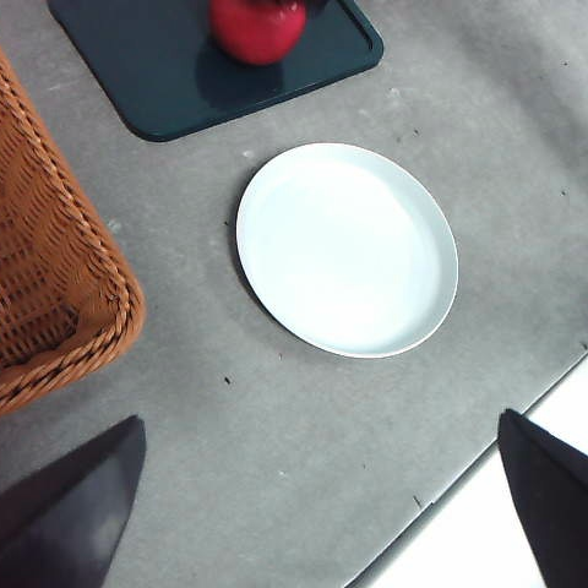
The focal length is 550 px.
The plate @ [346, 248] sits 33.8 cm from the gripper's fingertips.
The tray @ [156, 75] sits 41.7 cm from the gripper's fingertips.
The tomato @ [255, 26] sits 41.3 cm from the gripper's fingertips.
